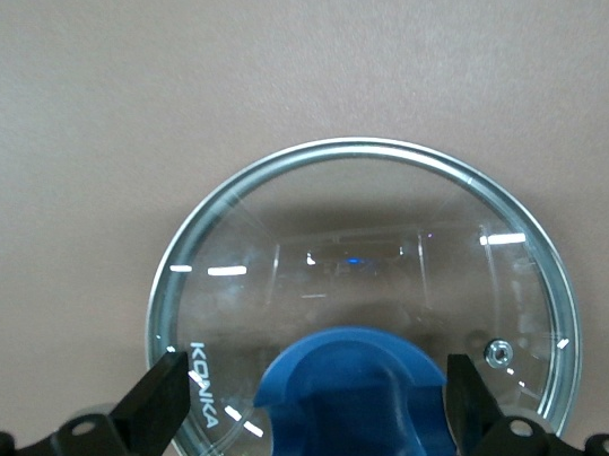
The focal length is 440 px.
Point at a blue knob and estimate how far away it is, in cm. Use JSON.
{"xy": [355, 394], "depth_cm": 14.3}
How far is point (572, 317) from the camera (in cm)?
16.8
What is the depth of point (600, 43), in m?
0.163
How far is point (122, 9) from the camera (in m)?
0.171
